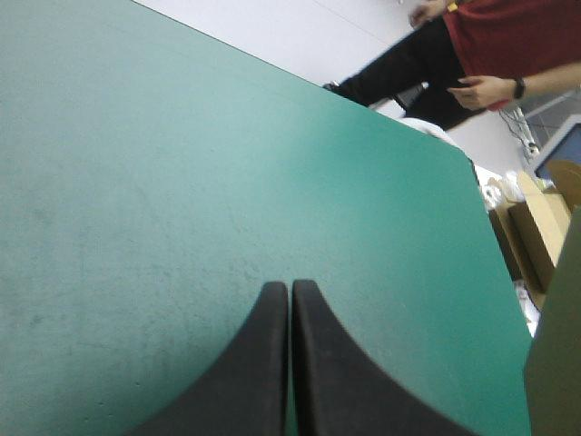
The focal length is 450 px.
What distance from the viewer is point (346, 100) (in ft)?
2.528

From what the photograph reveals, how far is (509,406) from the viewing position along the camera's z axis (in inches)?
27.96

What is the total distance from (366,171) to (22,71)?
48.7cm

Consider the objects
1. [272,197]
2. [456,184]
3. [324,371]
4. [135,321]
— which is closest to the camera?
[324,371]

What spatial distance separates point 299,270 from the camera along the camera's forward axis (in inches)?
20.80

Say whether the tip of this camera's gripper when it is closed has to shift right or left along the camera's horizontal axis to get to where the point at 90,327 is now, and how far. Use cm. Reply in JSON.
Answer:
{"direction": "left", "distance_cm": 15.5}

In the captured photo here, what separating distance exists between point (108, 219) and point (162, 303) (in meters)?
0.089

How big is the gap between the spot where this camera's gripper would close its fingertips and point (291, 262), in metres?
0.409

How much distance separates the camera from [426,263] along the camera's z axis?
0.723 meters

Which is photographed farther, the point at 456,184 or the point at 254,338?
the point at 456,184

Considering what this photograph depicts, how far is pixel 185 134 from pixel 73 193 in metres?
0.146

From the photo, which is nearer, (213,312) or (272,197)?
(213,312)

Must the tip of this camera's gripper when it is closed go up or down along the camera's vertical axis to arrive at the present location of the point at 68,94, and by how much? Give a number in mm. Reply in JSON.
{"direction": "up", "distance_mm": 127}

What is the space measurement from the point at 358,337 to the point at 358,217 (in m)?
0.176

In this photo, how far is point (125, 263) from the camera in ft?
1.287

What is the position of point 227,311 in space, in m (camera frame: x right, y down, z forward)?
(-0.058, 0.113, 0.440)

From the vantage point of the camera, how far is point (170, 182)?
459mm

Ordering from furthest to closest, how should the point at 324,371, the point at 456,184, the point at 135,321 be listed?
the point at 456,184 > the point at 135,321 > the point at 324,371

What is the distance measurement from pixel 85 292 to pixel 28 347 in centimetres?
5.5

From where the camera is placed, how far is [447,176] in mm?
917

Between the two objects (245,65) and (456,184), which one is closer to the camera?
(245,65)

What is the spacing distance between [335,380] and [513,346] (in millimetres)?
857

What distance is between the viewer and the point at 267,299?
0.341ft

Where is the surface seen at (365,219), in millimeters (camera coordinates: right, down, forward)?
(116, 35, 663)

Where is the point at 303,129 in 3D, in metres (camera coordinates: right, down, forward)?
(0.024, -0.097, 0.654)

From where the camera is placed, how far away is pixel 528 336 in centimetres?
85.7

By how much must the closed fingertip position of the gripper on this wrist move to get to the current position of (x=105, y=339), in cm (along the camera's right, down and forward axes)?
(-14.4, 8.2, 23.6)
